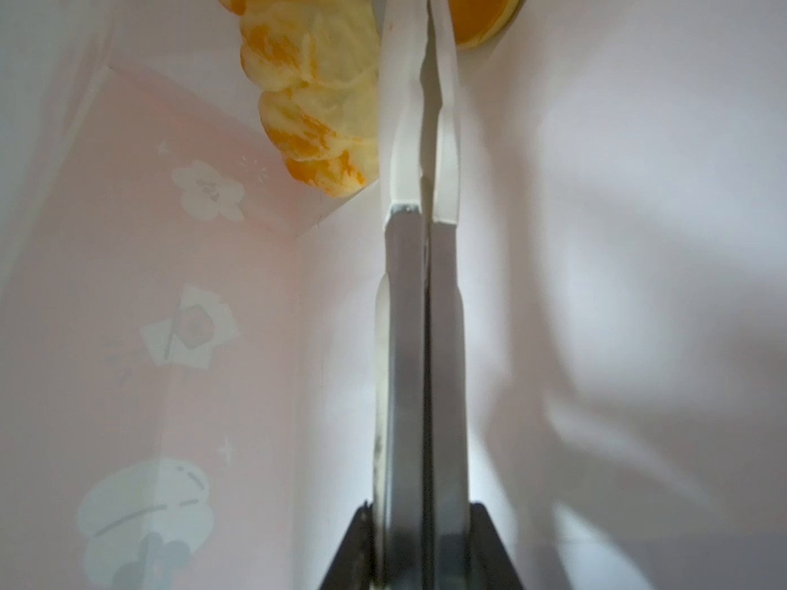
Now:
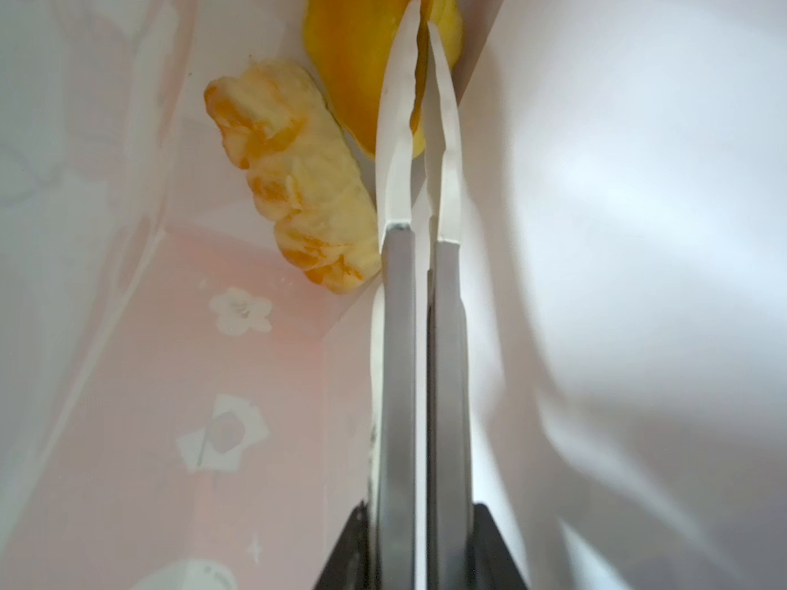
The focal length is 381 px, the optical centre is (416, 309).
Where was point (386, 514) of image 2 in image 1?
moved
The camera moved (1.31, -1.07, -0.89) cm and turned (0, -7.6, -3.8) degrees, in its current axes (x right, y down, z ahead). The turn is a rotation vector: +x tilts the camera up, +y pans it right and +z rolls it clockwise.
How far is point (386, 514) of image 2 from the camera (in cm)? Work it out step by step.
Match in image 1: it moved, so can't triangulate
Estimated depth ≈ 7.6 cm
